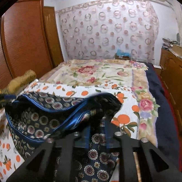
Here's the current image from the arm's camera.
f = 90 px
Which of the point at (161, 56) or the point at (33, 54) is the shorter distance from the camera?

the point at (33, 54)

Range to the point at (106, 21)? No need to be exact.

5 ft

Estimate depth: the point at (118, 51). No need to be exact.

6 ft

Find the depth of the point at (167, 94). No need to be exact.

4 ft

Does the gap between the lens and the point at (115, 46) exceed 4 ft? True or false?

true

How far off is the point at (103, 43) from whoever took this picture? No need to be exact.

6 ft

